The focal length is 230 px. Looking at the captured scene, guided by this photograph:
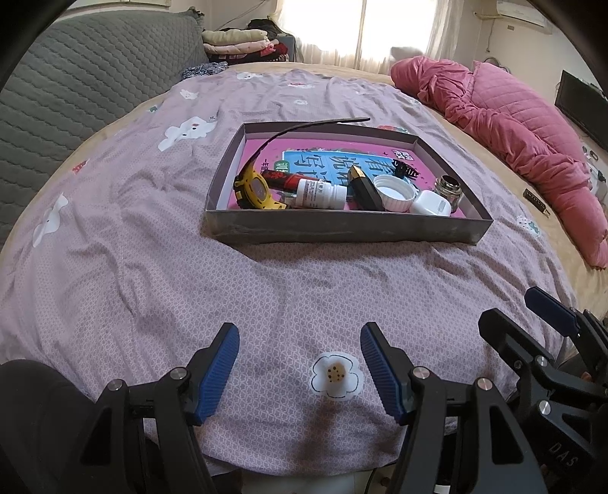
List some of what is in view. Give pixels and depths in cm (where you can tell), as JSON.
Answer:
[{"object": "white cap", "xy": [393, 192], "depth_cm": 24.0}, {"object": "purple flowered sheet", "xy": [151, 227], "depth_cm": 19.8}, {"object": "pink quilt", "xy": [512, 125]}, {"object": "small dark tag", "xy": [536, 200]}, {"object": "white earbud case", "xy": [433, 203], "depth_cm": 21.6}, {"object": "white pill bottle", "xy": [317, 193], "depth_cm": 20.7}]

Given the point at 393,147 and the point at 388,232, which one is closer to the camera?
the point at 388,232

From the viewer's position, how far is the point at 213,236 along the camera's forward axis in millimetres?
195

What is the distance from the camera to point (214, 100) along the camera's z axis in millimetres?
474

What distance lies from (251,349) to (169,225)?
14.5 centimetres

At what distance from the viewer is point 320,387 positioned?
0.133 metres

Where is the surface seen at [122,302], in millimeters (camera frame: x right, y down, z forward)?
(-155, 31, 157)

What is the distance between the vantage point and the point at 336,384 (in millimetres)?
135

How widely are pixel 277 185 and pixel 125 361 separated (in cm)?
22.4

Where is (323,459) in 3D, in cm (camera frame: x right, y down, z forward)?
(1.4, 12.4, 11.1)

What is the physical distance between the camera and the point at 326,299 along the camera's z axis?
7.00 inches

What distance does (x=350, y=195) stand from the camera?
243mm

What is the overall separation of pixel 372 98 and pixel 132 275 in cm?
75.6

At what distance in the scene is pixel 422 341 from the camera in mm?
153

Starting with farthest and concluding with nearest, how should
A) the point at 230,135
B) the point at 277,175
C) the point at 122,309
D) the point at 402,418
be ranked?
1. the point at 230,135
2. the point at 277,175
3. the point at 122,309
4. the point at 402,418

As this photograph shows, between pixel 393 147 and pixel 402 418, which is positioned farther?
pixel 393 147

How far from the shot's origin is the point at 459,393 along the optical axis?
6.2 centimetres

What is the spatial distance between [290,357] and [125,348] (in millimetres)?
131
